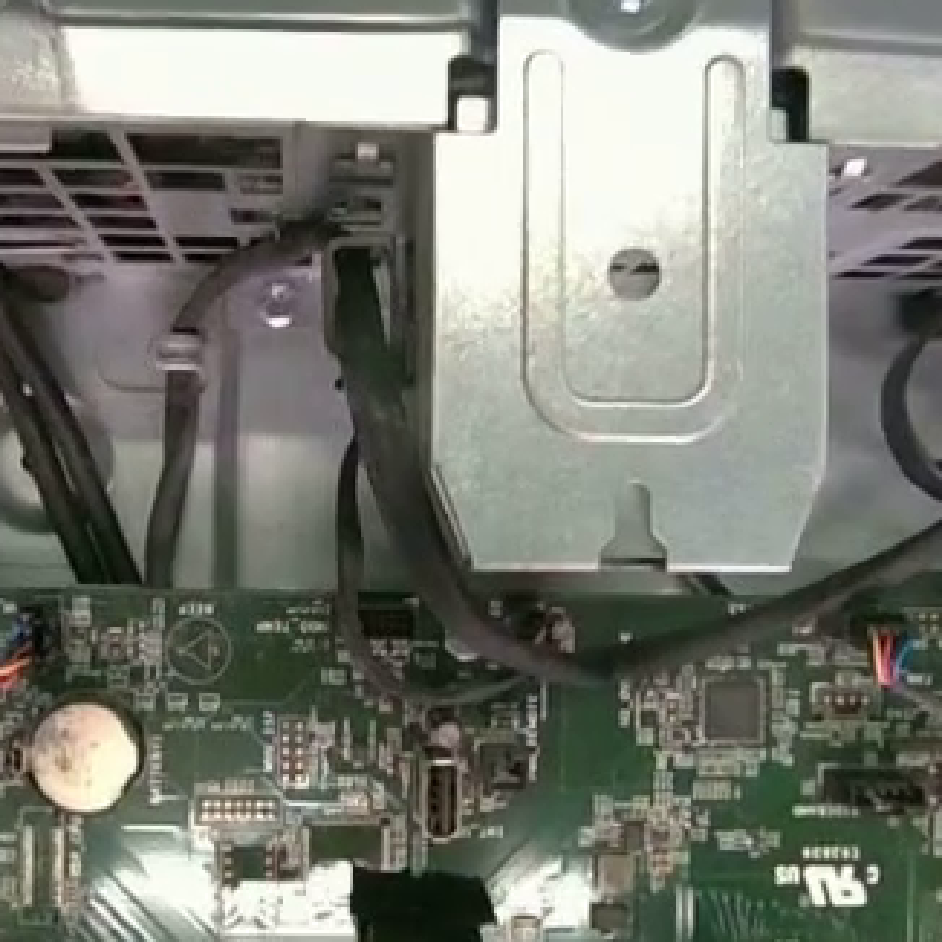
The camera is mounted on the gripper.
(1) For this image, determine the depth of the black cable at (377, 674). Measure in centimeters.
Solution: 21.6 cm
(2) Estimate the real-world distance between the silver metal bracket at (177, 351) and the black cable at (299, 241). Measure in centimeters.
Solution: 4.9 cm
